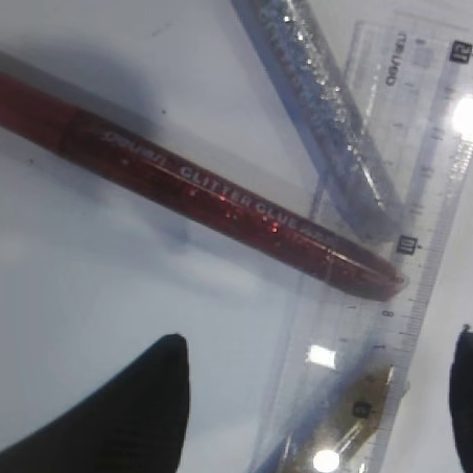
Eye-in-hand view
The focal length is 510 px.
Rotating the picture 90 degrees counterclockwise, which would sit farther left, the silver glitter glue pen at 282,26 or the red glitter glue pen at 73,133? the silver glitter glue pen
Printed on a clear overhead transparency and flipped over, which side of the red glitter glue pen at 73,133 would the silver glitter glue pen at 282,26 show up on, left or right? left
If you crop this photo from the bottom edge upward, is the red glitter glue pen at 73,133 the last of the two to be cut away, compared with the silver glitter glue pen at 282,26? no
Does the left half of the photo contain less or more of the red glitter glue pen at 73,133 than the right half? more
